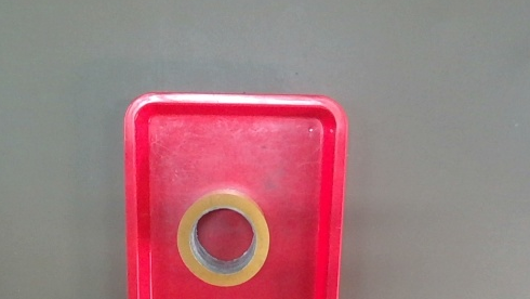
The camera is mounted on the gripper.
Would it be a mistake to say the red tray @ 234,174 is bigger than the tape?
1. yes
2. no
2
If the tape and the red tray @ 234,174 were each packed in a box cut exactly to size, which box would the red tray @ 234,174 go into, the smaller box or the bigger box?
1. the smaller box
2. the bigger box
2
